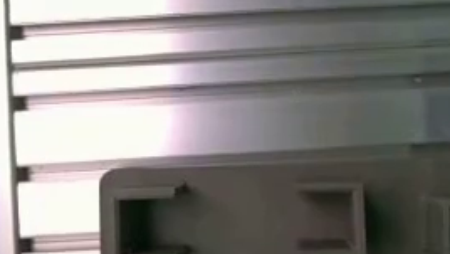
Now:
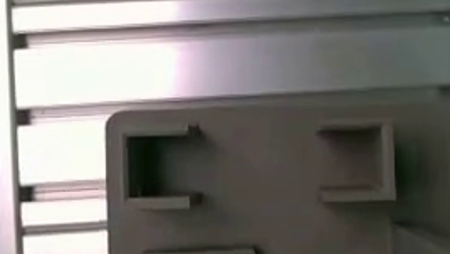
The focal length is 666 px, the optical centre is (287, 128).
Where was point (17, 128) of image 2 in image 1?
[17, 184]
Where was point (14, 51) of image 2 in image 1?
[14, 112]
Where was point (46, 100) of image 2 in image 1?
[44, 158]
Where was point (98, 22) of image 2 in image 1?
[93, 85]
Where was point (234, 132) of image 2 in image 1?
[219, 188]
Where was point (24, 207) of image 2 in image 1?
out of view
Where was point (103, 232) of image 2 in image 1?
out of view
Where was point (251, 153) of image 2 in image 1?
[235, 209]
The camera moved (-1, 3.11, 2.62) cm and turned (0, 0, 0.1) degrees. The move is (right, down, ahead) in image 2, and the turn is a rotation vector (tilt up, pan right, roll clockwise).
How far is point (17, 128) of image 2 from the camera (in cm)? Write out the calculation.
Same point in image 1: (17, 184)
Lens distortion: small
Without the rotation = (17, 184) rotated by (0, 0, -0.1) degrees = (17, 184)
Disparity in y = 184 - 128 = 56 px
Pixels from centre = 184 - 128 = 56 px
Depth = (focal length * move down - pixels from centre * move ahead) / disparity = (666 * 3.11 - 56 * 2.62) / 56 = (2071.26 - 146.72) / 56 = 1924.54 / 56 = 34.4 cm
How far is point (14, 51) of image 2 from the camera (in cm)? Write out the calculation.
Same point in image 1: (14, 112)
Lens distortion: small
Without the rotation = (14, 112) rotated by (0, 0, -0.1) degrees = (14, 112)
Disparity in y = 112 - 51 = 61 px
Pixels from centre = 112 - 128 = -16 px
Depth = (focal length * move down - pixels from centre * move ahead) / disparity = (666 * 3.11 - (-16) * 2.62) / 61 = (2071.26 - (-41.92)) / 61 = 2113.18 / 61 = 34.6 cm
